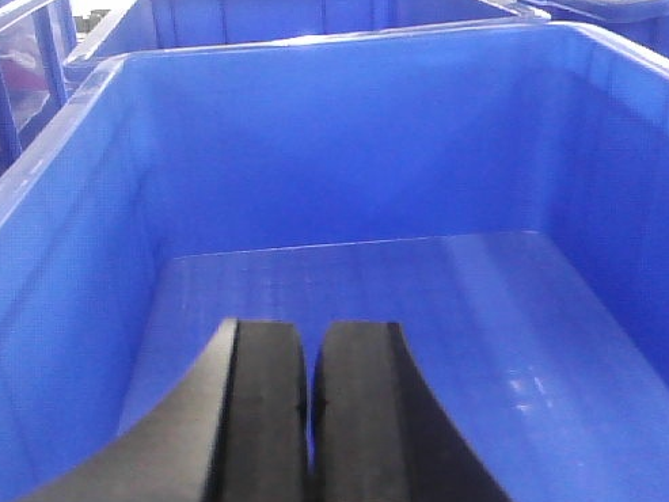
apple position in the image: not in frame
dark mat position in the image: no dark mat visible
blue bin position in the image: <73, 191>
